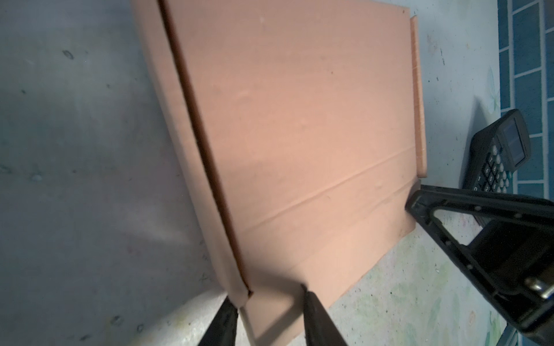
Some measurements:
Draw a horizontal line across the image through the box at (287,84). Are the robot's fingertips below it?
yes

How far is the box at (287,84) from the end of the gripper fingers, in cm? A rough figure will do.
roughly 9 centimeters

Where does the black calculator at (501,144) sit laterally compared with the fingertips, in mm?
right by 364 millimeters

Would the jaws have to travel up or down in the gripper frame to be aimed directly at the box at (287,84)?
up

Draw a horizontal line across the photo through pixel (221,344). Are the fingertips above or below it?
above

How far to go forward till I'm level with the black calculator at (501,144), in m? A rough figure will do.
roughly 0.23 meters

